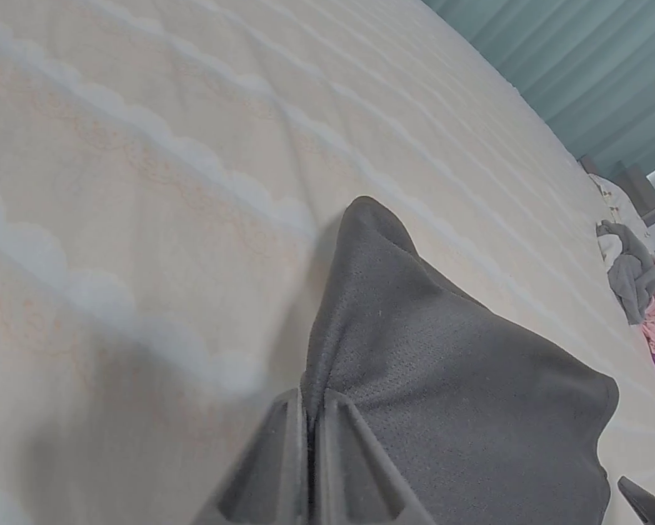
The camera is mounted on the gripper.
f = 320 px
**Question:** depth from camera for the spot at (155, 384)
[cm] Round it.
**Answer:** 9

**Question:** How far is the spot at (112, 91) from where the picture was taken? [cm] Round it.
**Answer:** 12

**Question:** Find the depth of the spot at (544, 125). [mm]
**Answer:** 1027

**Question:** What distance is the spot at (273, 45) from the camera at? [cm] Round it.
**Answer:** 22

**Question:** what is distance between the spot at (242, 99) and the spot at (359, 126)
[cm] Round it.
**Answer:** 9

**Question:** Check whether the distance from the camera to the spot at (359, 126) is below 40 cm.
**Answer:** yes

